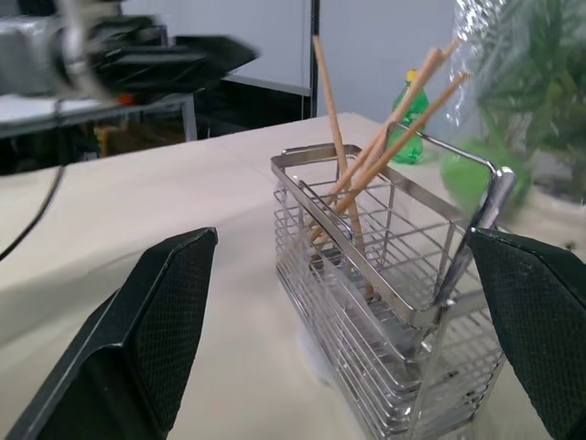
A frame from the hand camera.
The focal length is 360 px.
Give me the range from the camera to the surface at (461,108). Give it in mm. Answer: Roughly 402 mm.
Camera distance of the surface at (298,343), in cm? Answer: Roughly 31.7 cm.
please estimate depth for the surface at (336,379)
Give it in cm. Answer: Roughly 28.4 cm.
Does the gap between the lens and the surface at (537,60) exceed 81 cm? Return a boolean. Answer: False
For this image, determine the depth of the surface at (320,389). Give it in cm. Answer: Roughly 27.9 cm.
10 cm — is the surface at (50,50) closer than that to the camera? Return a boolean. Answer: False
